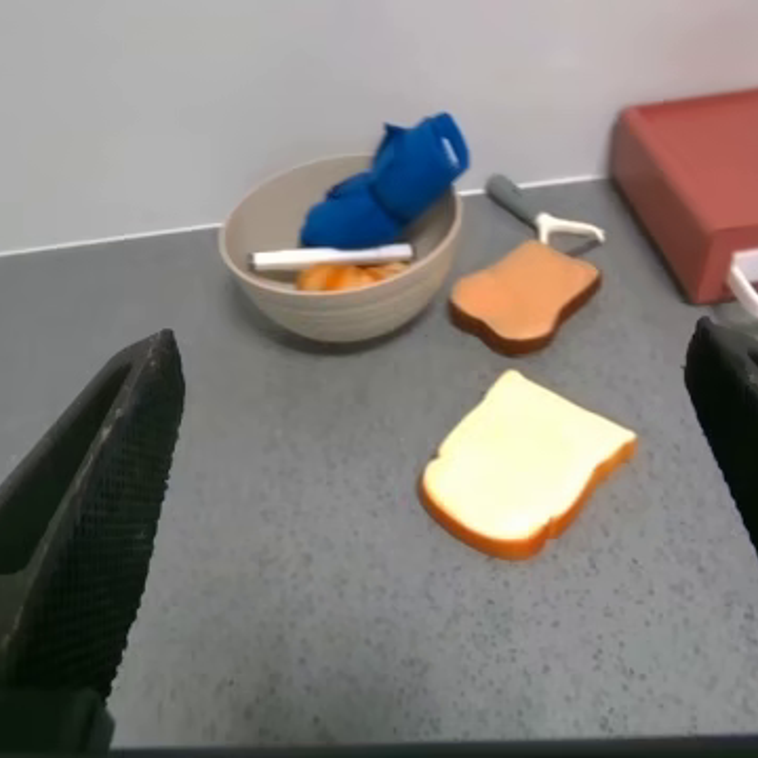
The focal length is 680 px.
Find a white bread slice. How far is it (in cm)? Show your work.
Pixel: (531, 449)
Edge pixels: (466, 415), (576, 513)
Size in the image = √((576 − 466)² + (513 − 415)²) = 147 px
Physical size ≈ 10.4 cm
Depth = focal length × physical size / size in the image = 680 × 10.4 / 147 = 48.1 cm
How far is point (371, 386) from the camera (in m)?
0.559
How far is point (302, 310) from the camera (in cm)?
51.4
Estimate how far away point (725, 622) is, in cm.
39.8
